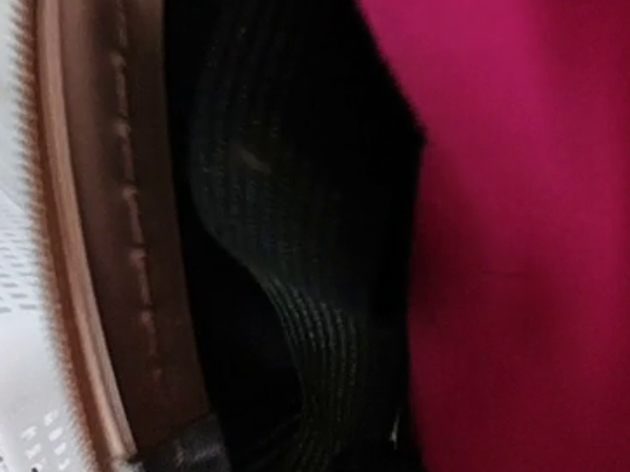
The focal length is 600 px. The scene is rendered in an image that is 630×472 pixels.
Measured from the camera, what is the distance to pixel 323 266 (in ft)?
0.28

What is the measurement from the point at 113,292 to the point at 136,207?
13 millimetres

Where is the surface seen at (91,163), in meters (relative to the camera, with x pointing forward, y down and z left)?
(0.077, -0.009, 0.030)

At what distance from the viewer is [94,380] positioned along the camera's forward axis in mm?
83

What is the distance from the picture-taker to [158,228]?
8.5 cm

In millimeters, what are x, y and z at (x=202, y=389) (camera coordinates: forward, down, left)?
(97, 26, 19)

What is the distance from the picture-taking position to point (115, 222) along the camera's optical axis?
0.267ft

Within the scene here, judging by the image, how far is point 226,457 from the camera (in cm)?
10.2

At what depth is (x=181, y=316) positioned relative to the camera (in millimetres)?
91

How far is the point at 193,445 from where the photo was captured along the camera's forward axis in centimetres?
9.7

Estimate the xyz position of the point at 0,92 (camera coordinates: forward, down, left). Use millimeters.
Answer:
(362, -91, 216)

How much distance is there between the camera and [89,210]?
7.9cm

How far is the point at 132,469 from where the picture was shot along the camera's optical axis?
0.09 m
